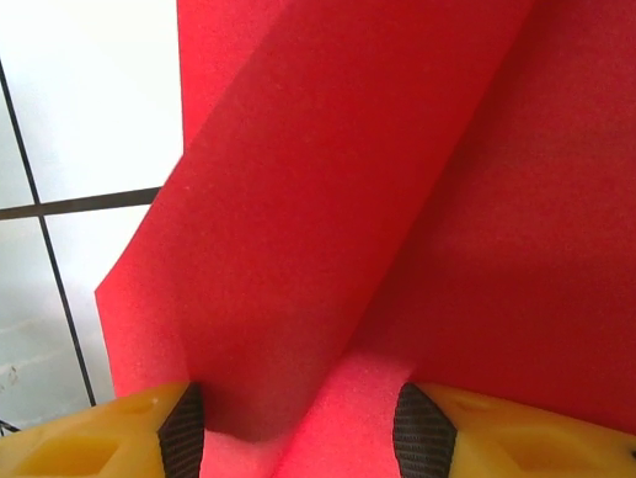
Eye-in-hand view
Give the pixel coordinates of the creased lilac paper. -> This photo doesn't show any creased lilac paper.
what depth is the red paper located at x=420, y=170 at
Use a full sentence. -> Seen from the camera, the red paper located at x=420, y=170 lies at a depth of 7.4 cm.
